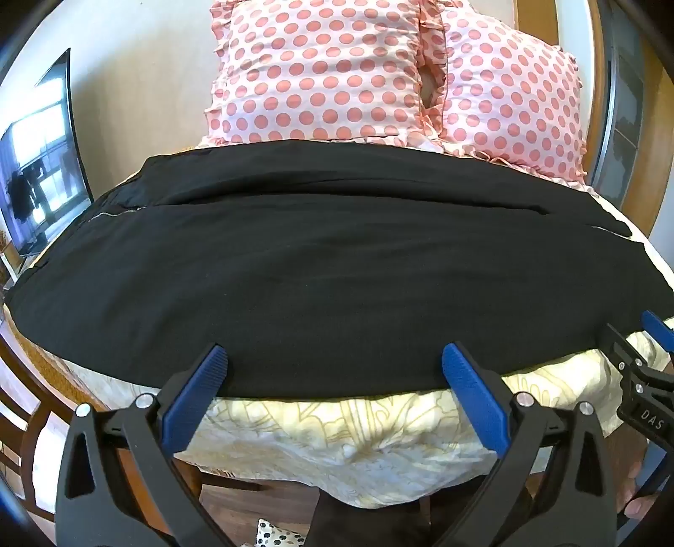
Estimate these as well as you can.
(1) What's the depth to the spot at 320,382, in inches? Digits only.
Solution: 4.1
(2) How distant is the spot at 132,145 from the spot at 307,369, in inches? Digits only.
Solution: 34.5
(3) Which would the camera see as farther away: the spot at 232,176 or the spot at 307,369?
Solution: spot at 232,176
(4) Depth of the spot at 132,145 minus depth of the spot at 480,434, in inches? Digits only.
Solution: 18.6
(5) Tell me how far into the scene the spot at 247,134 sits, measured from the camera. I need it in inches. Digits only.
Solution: 17.4
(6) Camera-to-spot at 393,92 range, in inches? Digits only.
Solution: 15.5
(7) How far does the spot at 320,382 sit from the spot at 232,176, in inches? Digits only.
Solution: 8.8
